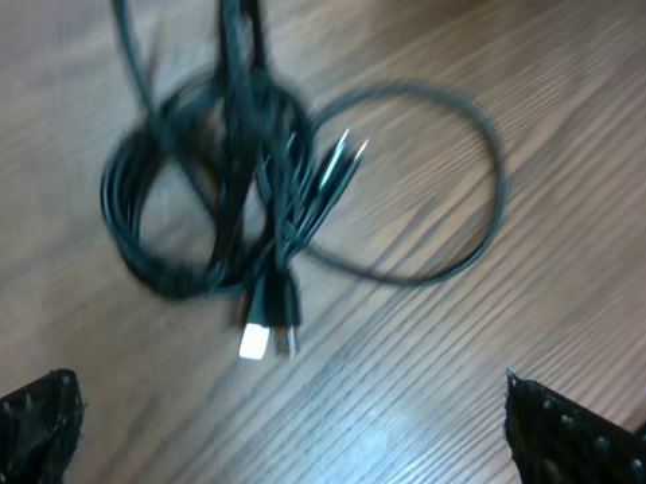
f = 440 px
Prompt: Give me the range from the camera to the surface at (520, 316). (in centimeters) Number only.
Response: 26.6

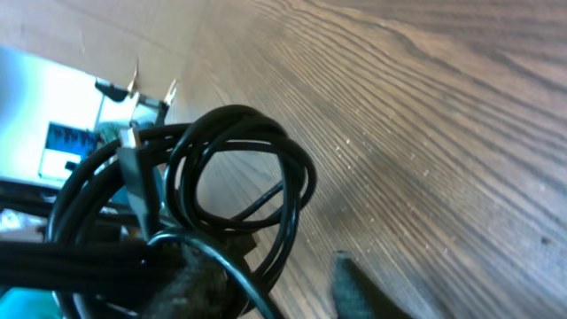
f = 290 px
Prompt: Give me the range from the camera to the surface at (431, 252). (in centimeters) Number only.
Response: 14.2

